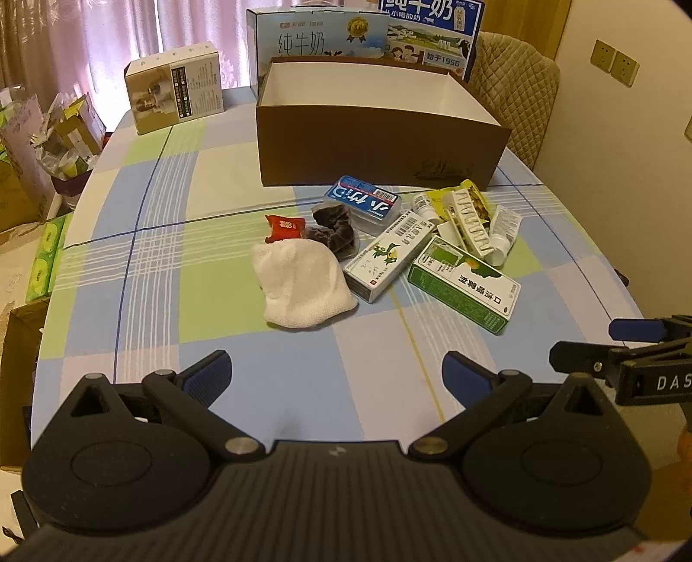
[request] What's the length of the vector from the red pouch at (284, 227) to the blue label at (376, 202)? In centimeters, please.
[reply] 11.1 cm
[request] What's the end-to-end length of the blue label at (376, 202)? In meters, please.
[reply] 0.076 m
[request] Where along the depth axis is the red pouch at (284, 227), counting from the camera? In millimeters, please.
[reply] 343 mm
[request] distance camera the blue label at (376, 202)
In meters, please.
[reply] 0.370 m
